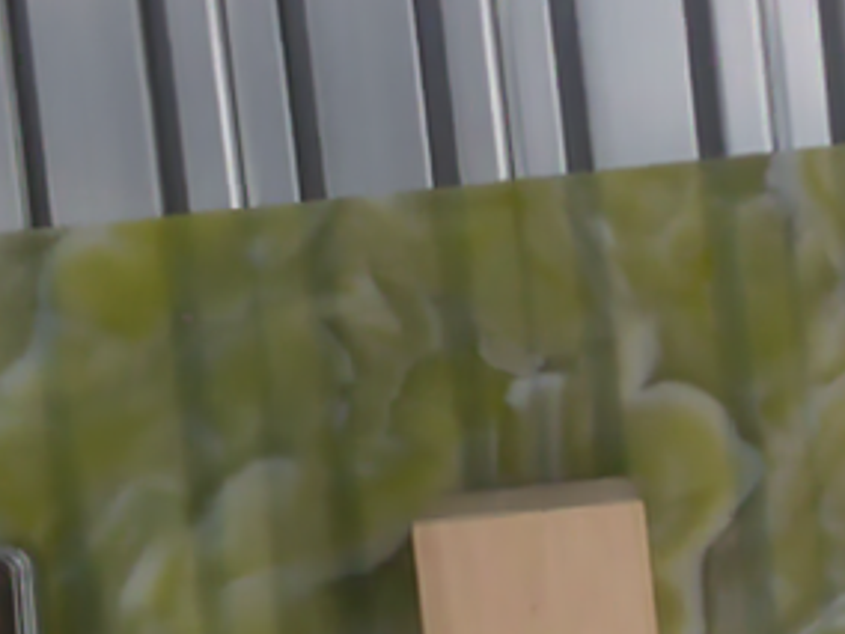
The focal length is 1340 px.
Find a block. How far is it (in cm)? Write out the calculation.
Location: (531, 552)
Endpoints: (424, 625), (652, 602)
Span in the image = sqrt((652 - 424)^2 + (625 - 602)^2) = 229 px
Physical span: about 5.8 cm
Depth = focal length * physical span / span in the image = 1340 * 5.8 / 229 = 33.9 cm
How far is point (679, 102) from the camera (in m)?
0.399
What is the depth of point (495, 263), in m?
0.396
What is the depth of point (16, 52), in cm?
39.4
